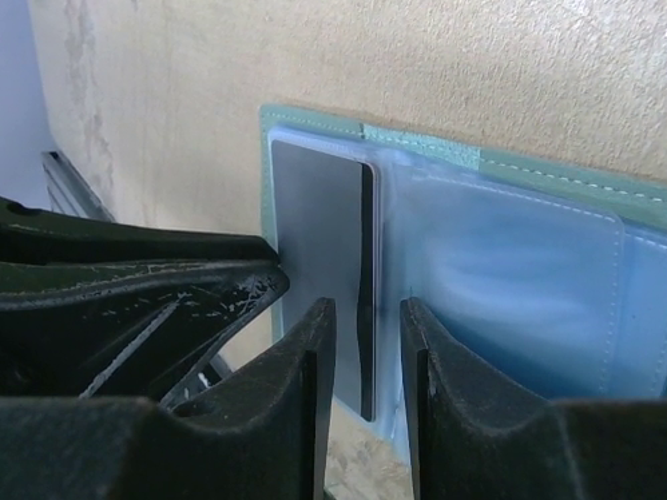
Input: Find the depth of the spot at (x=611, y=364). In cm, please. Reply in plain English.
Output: The depth of the spot at (x=611, y=364) is 10 centimeters.
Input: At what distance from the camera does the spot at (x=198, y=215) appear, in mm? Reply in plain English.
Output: The depth of the spot at (x=198, y=215) is 284 millimeters.
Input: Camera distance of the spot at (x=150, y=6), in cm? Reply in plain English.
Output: The depth of the spot at (x=150, y=6) is 27 centimeters.
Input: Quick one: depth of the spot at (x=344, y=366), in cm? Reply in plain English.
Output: Relative to the camera, the spot at (x=344, y=366) sits at a depth of 18 centimeters.
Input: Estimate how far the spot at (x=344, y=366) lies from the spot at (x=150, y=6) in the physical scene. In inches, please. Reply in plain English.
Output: Going straight from the spot at (x=150, y=6) to the spot at (x=344, y=366) covers 8 inches.
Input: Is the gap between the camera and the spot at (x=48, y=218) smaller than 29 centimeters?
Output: Yep.
